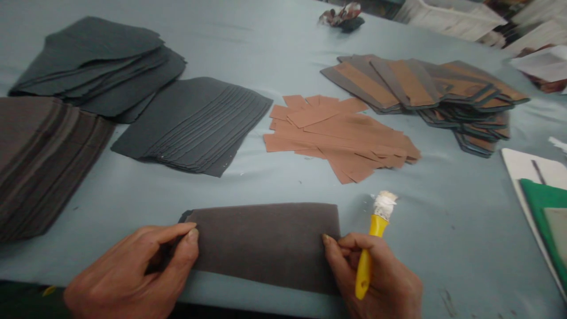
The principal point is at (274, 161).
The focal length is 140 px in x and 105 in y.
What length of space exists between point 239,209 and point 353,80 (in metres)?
0.477

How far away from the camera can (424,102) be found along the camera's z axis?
332 millimetres

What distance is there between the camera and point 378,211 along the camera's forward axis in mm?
193

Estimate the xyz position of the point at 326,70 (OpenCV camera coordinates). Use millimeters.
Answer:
(139, -323, 374)

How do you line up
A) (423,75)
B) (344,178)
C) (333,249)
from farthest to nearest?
(423,75) > (344,178) > (333,249)

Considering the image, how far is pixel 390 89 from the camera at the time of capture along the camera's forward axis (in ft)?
1.160

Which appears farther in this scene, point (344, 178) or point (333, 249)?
point (344, 178)

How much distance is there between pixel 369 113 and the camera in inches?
13.23

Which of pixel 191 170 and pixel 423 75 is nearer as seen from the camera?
pixel 191 170

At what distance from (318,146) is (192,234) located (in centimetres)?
25.2

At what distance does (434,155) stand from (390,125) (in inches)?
4.81

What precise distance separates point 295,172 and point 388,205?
0.469 ft

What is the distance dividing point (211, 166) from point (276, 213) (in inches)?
5.34

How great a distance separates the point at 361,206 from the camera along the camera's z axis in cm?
23.0

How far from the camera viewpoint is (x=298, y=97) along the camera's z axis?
0.322 metres

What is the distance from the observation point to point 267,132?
0.868 ft

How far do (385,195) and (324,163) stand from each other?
4.21 inches

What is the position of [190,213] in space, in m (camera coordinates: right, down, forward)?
(-0.112, 0.093, 0.188)

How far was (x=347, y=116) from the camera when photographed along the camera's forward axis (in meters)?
0.292

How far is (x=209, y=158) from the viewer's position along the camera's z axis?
0.213 metres

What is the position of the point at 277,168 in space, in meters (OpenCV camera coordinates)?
(0.005, 0.015, 0.238)

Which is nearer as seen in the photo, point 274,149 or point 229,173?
point 229,173

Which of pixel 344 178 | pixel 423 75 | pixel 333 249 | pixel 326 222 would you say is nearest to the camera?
pixel 333 249
